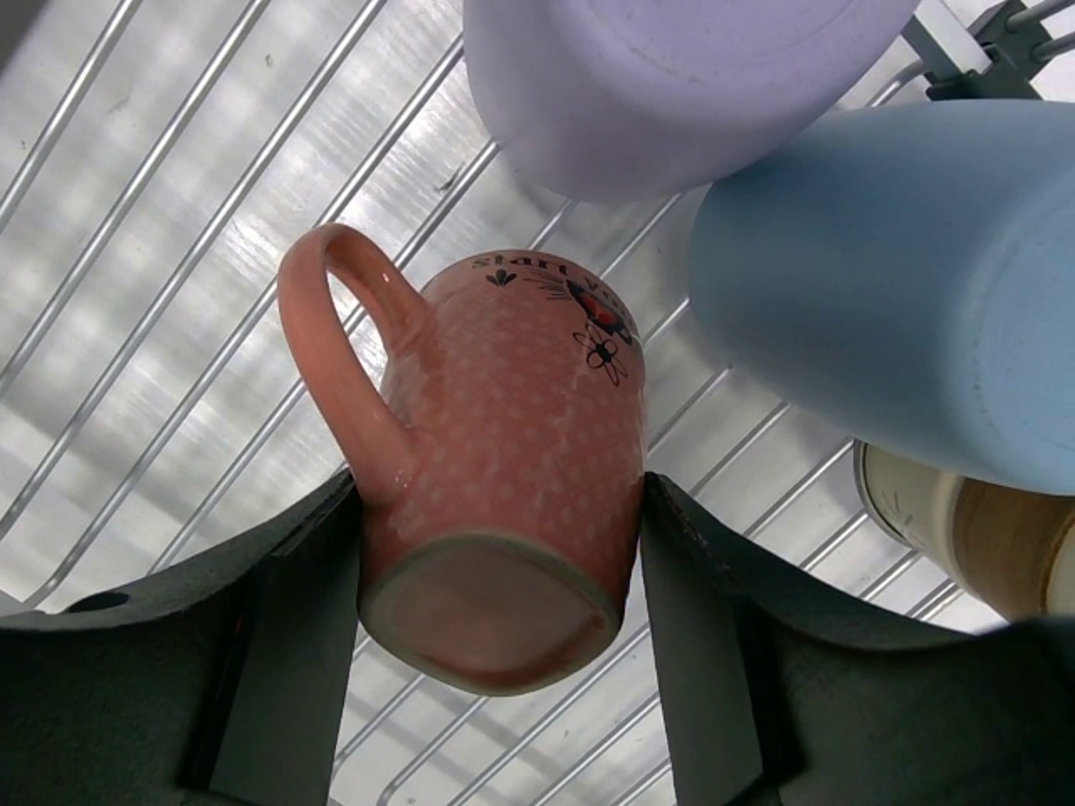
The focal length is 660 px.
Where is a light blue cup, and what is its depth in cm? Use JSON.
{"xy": [882, 269], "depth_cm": 10.4}
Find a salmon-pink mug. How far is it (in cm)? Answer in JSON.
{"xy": [498, 454], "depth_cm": 11.0}
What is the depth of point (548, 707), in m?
0.290
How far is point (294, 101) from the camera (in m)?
0.216
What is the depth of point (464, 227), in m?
0.229
